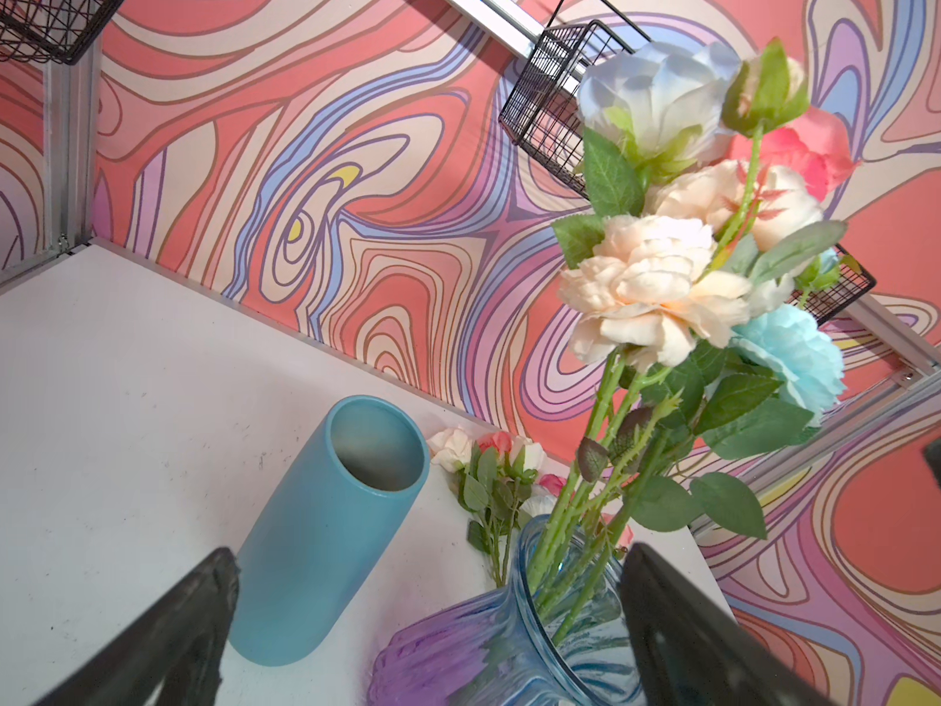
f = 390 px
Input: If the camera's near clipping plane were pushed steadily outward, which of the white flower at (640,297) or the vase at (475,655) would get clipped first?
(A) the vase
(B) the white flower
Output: B
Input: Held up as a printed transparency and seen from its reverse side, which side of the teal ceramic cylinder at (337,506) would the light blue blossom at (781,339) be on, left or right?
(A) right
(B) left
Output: B
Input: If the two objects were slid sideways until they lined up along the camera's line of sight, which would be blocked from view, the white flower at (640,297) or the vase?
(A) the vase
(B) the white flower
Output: A
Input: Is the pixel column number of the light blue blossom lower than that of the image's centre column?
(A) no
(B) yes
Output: A
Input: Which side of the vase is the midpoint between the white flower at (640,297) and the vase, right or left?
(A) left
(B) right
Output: B
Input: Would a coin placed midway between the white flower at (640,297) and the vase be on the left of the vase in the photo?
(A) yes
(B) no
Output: B
